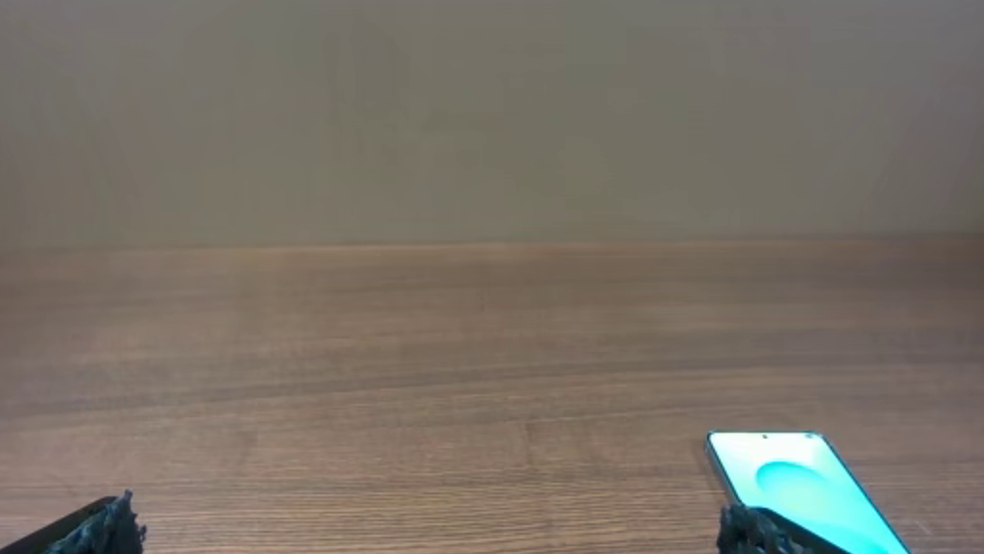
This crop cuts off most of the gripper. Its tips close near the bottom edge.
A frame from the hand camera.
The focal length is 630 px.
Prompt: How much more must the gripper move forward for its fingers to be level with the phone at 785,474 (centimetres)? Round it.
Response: Approximately 19cm.

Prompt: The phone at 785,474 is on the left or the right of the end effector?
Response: Right.

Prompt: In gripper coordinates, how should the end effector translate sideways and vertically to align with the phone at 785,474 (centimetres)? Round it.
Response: Right 19cm, then down 15cm.

